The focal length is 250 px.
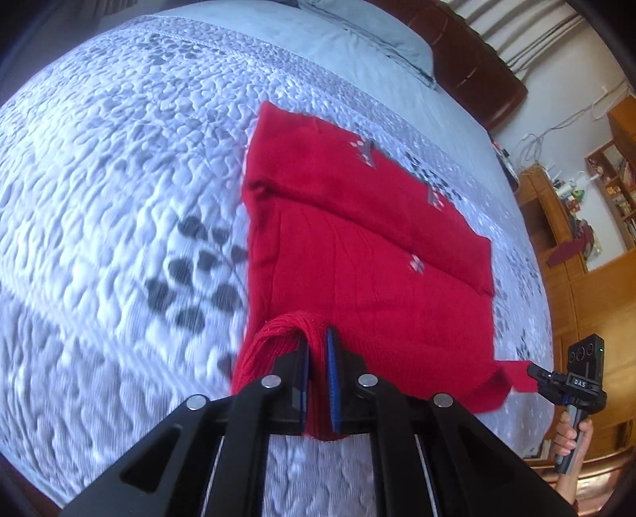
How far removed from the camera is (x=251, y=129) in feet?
0.834

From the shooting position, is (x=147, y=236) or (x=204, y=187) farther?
(x=204, y=187)

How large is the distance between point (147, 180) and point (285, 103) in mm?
248

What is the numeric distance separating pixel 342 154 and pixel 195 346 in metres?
0.300

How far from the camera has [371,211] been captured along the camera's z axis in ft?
0.948

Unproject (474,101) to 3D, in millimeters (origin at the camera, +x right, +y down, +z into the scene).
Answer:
(1112, -1200, 1145)

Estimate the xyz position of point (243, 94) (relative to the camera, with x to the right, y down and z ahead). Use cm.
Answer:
(-10.4, -24.7, 26.6)

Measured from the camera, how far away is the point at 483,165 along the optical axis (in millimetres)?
768

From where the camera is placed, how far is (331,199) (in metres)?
0.261

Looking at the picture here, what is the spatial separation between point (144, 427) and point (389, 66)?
119.1 centimetres

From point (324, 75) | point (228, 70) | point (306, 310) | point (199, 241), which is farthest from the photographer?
point (324, 75)

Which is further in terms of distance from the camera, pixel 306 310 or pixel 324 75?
pixel 324 75

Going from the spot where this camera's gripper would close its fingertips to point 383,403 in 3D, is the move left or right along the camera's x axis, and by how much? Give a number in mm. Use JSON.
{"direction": "right", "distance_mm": 21}

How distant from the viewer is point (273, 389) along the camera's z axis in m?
0.073

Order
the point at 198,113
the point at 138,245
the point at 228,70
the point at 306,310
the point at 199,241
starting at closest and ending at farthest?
the point at 138,245 → the point at 199,241 → the point at 306,310 → the point at 198,113 → the point at 228,70

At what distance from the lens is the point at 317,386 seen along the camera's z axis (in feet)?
0.322

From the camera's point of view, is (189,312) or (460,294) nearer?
(189,312)

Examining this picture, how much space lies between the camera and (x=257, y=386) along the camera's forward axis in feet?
0.239

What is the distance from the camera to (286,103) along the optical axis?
0.307 meters

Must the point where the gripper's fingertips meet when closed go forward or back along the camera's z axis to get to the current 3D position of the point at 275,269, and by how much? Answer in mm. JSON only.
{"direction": "forward", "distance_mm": 63}

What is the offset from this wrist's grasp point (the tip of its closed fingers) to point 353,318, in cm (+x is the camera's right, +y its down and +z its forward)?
(3.3, 0.8, 8.6)

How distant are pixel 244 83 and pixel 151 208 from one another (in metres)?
0.265

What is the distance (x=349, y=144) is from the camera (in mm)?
344

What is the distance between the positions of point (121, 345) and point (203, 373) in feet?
0.195

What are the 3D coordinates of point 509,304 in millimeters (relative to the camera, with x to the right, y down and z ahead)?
(439, 76, 428)

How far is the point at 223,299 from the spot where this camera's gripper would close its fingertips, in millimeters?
78

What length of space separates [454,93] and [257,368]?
6.164ft
